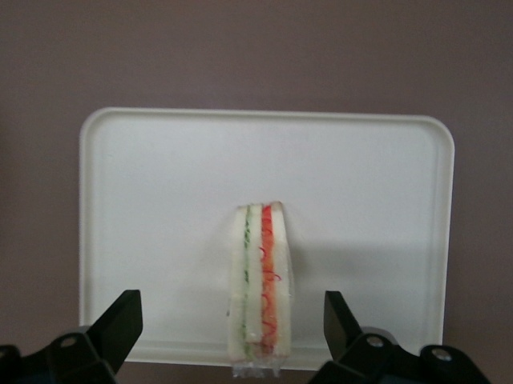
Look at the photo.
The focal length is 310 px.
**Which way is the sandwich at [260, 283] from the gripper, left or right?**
Right

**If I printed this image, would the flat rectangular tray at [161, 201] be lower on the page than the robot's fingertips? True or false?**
False

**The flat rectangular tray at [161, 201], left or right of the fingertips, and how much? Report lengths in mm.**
88 millimeters to the left

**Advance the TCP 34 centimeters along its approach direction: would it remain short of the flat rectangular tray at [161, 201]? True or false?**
False

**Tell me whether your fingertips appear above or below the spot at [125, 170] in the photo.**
Below

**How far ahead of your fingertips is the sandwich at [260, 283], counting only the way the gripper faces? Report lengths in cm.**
8.9 centimeters

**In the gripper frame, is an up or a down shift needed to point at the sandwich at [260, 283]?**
Down

